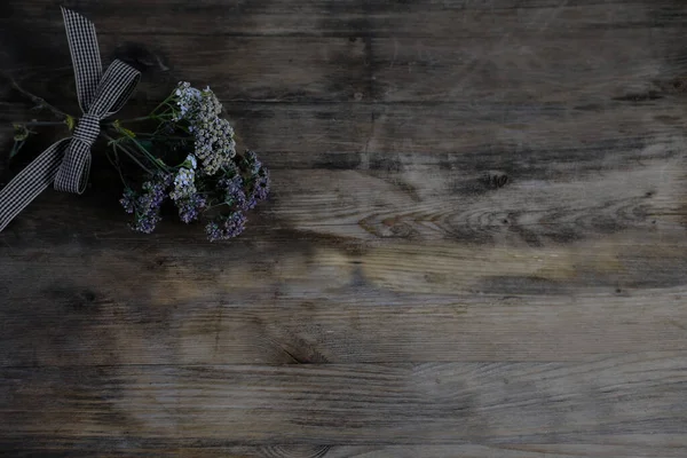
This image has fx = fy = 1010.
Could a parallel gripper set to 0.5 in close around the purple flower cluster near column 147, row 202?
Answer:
no
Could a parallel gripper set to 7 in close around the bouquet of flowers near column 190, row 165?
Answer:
yes
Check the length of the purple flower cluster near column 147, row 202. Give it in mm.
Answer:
approximately 38 mm
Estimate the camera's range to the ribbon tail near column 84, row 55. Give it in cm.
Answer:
approximately 60.5 cm
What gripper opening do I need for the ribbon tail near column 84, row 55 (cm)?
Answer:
approximately 1.6 cm
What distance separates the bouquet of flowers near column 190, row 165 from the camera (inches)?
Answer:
approximately 23.2 in
